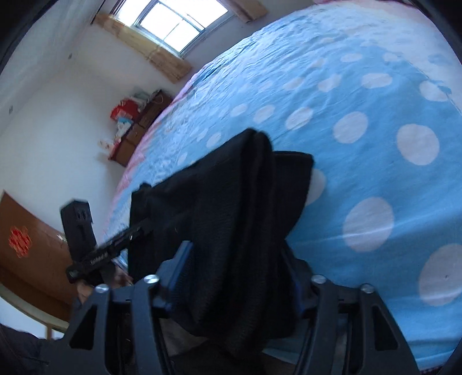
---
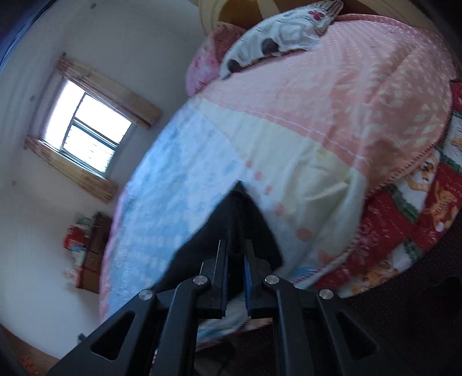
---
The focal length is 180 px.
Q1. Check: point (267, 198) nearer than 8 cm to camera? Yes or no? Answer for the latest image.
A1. No.

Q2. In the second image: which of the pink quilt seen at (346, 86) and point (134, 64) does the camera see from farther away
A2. Point (134, 64).

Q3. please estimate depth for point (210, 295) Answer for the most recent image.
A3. 7.0 cm.

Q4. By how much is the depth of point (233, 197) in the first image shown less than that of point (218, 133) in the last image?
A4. 33.2 cm.

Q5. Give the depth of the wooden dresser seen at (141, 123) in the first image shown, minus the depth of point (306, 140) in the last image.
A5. 175.5 cm.

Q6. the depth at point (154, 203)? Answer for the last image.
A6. 58.6 cm.

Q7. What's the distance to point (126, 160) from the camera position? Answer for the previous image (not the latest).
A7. 202.3 cm.

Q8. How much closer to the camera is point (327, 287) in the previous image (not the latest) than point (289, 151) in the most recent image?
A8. 12.2 cm.

